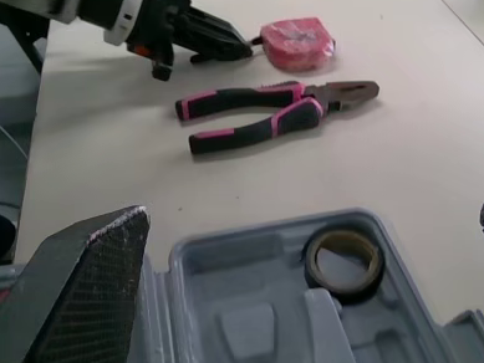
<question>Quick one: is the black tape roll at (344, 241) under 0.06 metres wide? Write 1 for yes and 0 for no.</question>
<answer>1</answer>
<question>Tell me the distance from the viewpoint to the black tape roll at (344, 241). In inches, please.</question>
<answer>about 10.8 inches</answer>
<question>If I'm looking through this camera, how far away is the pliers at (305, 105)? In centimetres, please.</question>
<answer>about 35.2 centimetres</answer>
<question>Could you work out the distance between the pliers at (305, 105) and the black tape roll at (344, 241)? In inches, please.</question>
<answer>about 4.7 inches</answer>
